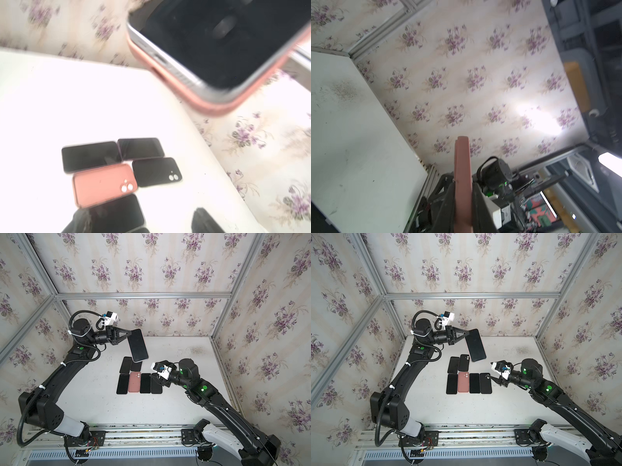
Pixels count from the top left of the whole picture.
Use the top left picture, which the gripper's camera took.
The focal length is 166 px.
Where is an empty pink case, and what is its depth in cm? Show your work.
Pixel: (105, 184)
Edge pixels: (73, 192), (134, 177)
Size in pixels = sqrt((134 - 73)**2 + (192 - 177)**2) = 63 px
Actual size ~ 15.3 cm
Distance = focal length * actual size / size in pixels = 166 * 15.3 / 63 = 40.3 cm
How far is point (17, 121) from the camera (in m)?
0.42
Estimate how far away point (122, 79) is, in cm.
71.8
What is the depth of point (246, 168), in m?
0.59
